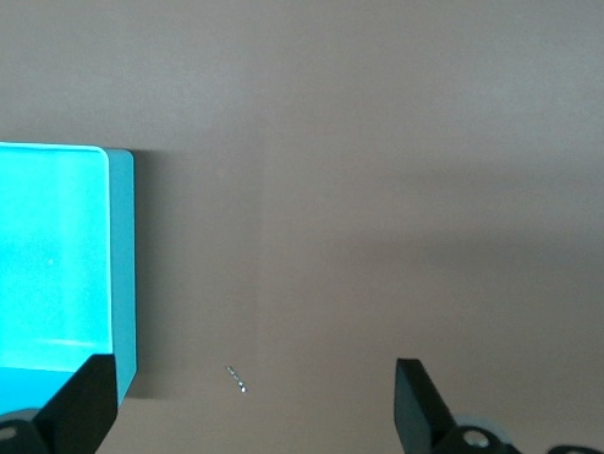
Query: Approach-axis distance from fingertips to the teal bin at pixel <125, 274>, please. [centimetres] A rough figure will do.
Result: approx. 40 centimeters
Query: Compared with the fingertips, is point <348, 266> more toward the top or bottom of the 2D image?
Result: top
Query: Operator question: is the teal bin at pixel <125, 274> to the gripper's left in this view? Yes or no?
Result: yes
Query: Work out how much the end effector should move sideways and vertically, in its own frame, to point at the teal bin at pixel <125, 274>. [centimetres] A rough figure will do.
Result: left by 18 centimeters; down by 6 centimeters
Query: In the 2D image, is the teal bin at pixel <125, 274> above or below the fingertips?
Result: above
